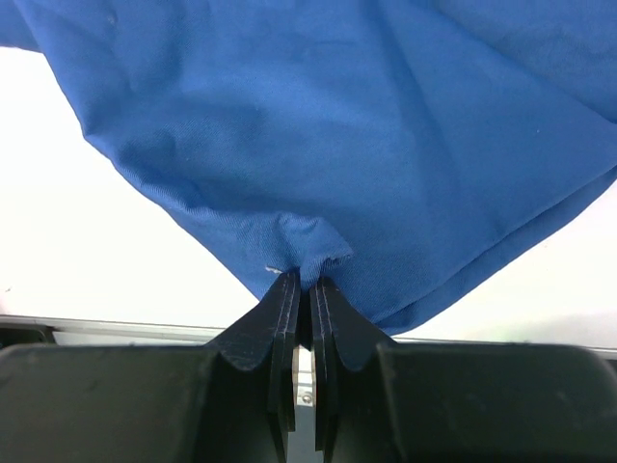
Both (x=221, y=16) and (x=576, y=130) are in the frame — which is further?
(x=221, y=16)

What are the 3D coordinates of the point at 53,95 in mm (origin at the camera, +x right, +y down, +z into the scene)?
(-227, -121, 337)

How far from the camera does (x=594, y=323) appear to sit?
27.6 centimetres

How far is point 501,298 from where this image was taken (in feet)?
0.946

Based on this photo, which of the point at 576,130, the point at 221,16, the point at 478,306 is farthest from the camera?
the point at 478,306

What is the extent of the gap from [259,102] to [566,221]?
0.214 metres

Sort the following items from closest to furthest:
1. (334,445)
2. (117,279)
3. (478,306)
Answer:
(334,445) → (478,306) → (117,279)

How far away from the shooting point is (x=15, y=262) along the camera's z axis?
0.431m

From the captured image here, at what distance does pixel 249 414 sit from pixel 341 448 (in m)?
0.021

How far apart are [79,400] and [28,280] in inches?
20.11

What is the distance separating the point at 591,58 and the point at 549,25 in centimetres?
3.0

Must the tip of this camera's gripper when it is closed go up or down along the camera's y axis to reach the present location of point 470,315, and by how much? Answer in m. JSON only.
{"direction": "down", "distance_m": 0.049}

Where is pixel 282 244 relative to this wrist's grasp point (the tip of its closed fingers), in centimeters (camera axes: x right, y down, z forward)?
(-0.7, -1.3, 0.5)

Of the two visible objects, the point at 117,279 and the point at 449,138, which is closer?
the point at 449,138

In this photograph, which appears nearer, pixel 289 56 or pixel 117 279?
pixel 289 56

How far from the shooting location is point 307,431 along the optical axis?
0.399m

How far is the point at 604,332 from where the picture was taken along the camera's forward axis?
276 mm

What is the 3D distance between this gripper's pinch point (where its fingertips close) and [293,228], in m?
0.021

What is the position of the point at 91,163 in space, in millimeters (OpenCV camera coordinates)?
(-201, -62, 352)

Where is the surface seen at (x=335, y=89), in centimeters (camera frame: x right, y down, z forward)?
(1.8, -8.9, 24.0)

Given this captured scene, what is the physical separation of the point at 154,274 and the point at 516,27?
35.3cm

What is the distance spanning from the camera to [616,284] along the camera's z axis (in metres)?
0.262

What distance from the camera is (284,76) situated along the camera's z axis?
245 mm

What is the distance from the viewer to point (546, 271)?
272mm

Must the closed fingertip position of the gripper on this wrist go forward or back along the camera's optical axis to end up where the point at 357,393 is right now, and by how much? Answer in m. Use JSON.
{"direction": "back", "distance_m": 0.104}

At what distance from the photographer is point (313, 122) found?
246mm
